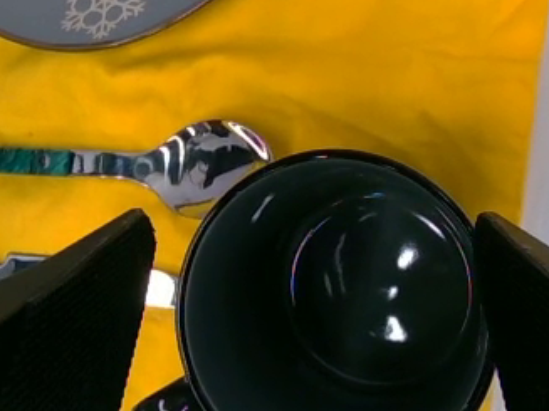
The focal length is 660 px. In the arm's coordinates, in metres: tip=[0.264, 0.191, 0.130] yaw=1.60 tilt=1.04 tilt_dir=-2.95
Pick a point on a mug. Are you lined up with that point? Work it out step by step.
Mug: pixel (331, 332)
Spot straight below the gripper: (387, 234)
Error right in the picture ≈ -0.022 m
Error up in the picture ≈ -0.037 m
Picture right, in the arm's axes = (cos(yaw), sin(yaw)) = (cos(1.60), sin(1.60)) = (-0.029, 1.000)
Picture up, in the arm's axes = (-sin(yaw), cos(yaw)) = (-1.000, -0.029)
Move = error right · picture right + error up · picture up = -0.022 · (-0.029, 1.000) + (-0.037) · (-1.000, -0.029) = (0.038, -0.021) m
Goal = tip + move = (0.264, 0.191) + (0.038, -0.021) = (0.302, 0.170) m
Distance to move = √(0.038² + (-0.021)²) = 0.043 m
Lined up (within 0.02 m)? 0.043 ≥ 0.02, so no
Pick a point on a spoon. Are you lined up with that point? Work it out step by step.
Spoon: pixel (202, 161)
Spot straight below the gripper: (387, 234)
Error right in the picture ≈ -0.074 m
Error up in the picture ≈ 0.029 m
Picture right, in the arm's axes = (cos(yaw), sin(yaw)) = (cos(1.60), sin(1.60)) = (-0.029, 1.000)
Picture up, in the arm's axes = (-sin(yaw), cos(yaw)) = (-1.000, -0.029)
Move = error right · picture right + error up · picture up = -0.074 · (-0.029, 1.000) + 0.029 · (-1.000, -0.029) = (-0.027, -0.075) m
Goal = tip + move = (0.264, 0.191) + (-0.027, -0.075) = (0.237, 0.116) m
Distance to move = √((-0.027)² + (-0.075)²) = 0.080 m
Lined up (within 0.02 m)? 0.080 ≥ 0.02, so no
